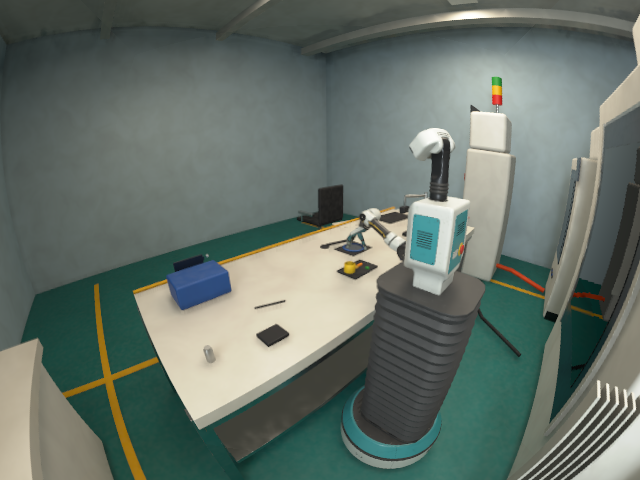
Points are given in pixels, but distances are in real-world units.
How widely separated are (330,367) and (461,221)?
1.194m

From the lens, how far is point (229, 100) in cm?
396.8

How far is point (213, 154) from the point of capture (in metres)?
4.066

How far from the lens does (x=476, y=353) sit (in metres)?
1.847

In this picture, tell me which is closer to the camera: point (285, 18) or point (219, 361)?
point (219, 361)

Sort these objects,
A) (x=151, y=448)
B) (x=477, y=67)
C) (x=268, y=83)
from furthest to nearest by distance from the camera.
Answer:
(x=268, y=83), (x=477, y=67), (x=151, y=448)

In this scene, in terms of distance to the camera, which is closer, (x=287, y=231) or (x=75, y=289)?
(x=75, y=289)

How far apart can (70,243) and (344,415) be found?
4025mm

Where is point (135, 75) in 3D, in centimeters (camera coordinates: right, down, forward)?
(-263.0, -234.5, 277.8)

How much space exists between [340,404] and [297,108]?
198.73 inches

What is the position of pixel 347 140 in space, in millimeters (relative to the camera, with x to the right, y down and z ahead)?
(564, -2039, 5341)

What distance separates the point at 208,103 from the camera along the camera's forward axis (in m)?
3.735

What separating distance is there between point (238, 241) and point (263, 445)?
142.05 inches

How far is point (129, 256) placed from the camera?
3447 mm

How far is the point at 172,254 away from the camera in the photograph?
12.563 ft

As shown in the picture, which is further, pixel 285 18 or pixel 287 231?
pixel 287 231

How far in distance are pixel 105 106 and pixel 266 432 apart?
163.73 inches

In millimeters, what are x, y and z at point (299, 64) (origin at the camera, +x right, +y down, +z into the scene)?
(-409, -3502, 4681)

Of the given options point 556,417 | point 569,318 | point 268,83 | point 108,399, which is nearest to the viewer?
point 556,417

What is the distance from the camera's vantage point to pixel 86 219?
9.345ft

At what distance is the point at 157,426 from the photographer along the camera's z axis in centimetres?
123.0

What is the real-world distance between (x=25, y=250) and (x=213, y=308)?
366.2cm

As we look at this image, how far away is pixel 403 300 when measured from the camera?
860 mm
